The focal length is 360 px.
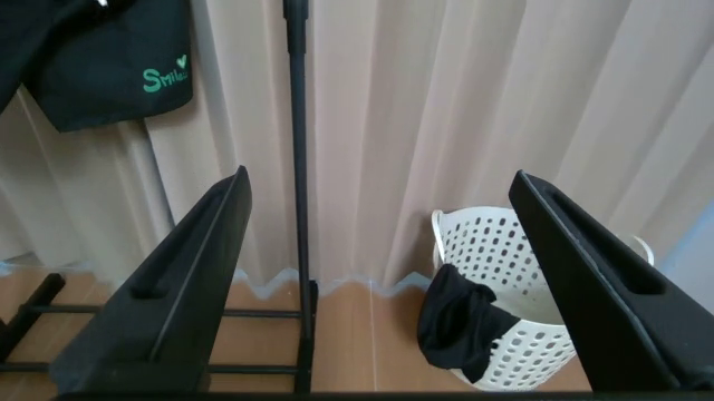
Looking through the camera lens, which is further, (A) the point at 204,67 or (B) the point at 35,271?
(B) the point at 35,271

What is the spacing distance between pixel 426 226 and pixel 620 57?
593mm

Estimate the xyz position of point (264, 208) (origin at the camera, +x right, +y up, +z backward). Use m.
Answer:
(-0.235, -0.018, -0.966)

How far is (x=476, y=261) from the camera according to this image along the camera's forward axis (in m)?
1.095

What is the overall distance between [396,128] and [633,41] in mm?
485

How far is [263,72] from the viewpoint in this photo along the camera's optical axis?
77.4 cm

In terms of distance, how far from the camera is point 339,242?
1052mm

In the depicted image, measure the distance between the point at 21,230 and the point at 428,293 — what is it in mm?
1127

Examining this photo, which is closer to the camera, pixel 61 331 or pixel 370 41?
pixel 370 41

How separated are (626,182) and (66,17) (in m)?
1.201

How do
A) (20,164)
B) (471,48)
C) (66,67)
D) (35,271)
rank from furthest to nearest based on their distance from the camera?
(35,271)
(20,164)
(471,48)
(66,67)

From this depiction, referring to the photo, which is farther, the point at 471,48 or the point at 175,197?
the point at 175,197

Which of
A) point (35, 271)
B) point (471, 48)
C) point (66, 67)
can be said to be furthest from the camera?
point (35, 271)

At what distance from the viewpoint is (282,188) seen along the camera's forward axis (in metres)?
0.973

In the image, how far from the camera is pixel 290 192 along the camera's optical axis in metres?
0.967

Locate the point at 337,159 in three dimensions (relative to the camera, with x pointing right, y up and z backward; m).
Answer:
(-0.036, 0.100, -0.855)

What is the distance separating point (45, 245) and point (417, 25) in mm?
1183

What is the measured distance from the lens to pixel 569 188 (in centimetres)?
92.9

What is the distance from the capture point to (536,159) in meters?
0.874

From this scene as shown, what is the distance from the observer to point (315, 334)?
100.9cm

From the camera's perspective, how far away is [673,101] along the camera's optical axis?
0.765 m

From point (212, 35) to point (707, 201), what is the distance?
1.271 m

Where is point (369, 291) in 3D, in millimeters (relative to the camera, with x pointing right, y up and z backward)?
(56, -287, -1158)
